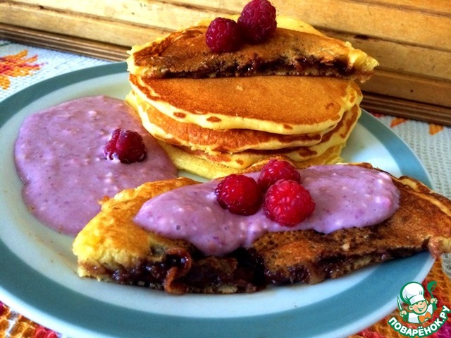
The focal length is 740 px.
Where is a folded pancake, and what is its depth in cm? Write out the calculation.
Position in the image: (252, 58)
Endpoints: (127, 60), (375, 60)
Size in pixels = 375 - 127 = 248 px
True size ≈ 11.8 cm
Distance from the camera = focal length * true size / size in pixels = 740 * 11.8 / 248 = 35.2 cm
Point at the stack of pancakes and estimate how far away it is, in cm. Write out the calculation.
Position in the image: (249, 97)
Endpoints: (127, 99), (359, 95)
Size in pixels = sqrt((359 - 127)^2 + (99 - 95)^2) = 232 px
True size ≈ 10.5 cm
Distance from the camera = focal length * true size / size in pixels = 740 * 10.5 / 232 = 33.5 cm
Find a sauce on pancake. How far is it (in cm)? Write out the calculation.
Position in the image: (239, 231)
Endpoints: (138, 224), (398, 192)
Size in pixels = sqrt((398 - 138)^2 + (224 - 192)^2) = 262 px
True size ≈ 9.4 cm
Distance from the camera = focal length * true size / size in pixels = 740 * 9.4 / 262 = 26.5 cm
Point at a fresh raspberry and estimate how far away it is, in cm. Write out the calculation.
Position in the image: (287, 202)
Endpoints: (264, 199), (314, 207)
Size in pixels = sqrt((314 - 264)^2 + (207 - 199)^2) = 51 px
True size ≈ 1.8 cm
Distance from the camera = focal length * true size / size in pixels = 740 * 1.8 / 51 = 26.1 cm
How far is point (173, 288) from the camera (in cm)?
24.8
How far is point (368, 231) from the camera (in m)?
0.268
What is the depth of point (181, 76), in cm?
34.4
